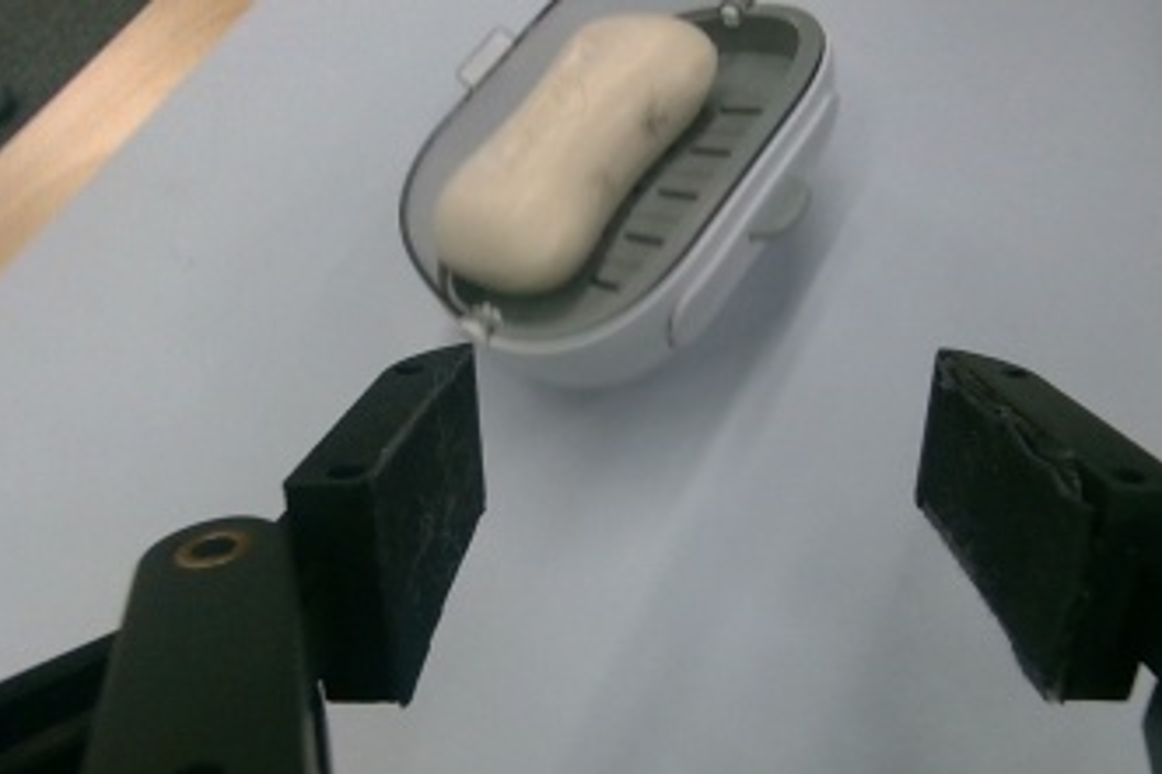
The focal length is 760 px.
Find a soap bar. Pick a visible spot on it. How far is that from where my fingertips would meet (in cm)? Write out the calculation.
Where the fingertips would meet: pixel (688, 387), depth ≈ 10.8 cm
Soap bar: pixel (537, 187), depth ≈ 18.8 cm
Forward = object depth − fingertip depth = 18.8 − 10.8 = 8.0 cm
Right of the fingertips ≈ -3.4 cm
Down from the fingertips ≈ -5.3 cm
Straight-line distance = √(forward² + right² + down²) = √(8.0² + (-3.4)² + (-5.3)²) = 10.2 cm
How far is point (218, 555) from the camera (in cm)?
7.3
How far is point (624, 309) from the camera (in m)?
0.18
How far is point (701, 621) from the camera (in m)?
0.21
